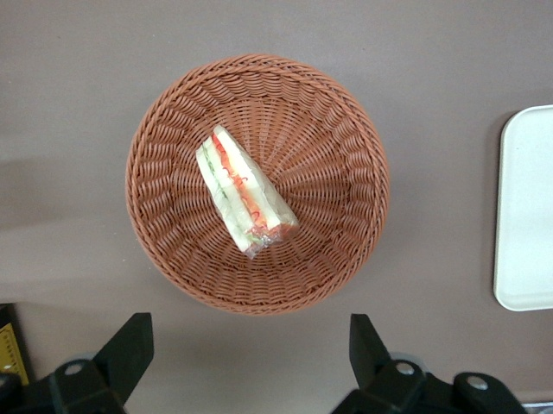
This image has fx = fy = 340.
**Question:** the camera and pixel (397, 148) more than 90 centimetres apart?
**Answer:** No.

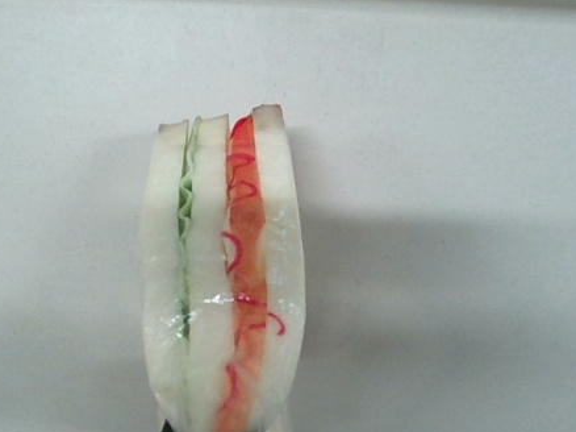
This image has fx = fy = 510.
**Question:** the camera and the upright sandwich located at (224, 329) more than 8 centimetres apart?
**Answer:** Yes.

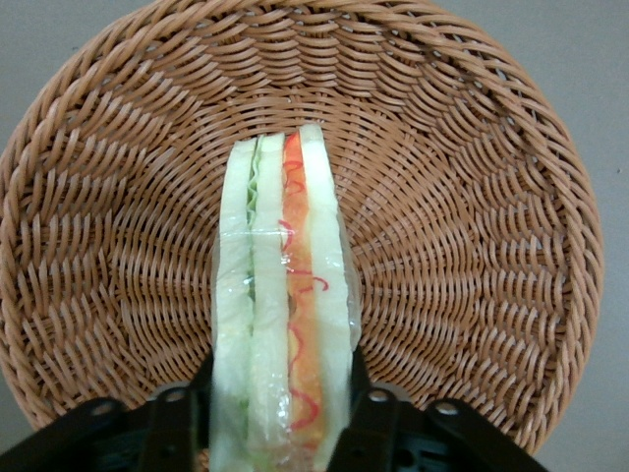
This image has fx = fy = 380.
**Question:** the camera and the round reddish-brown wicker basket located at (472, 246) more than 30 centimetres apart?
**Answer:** No.

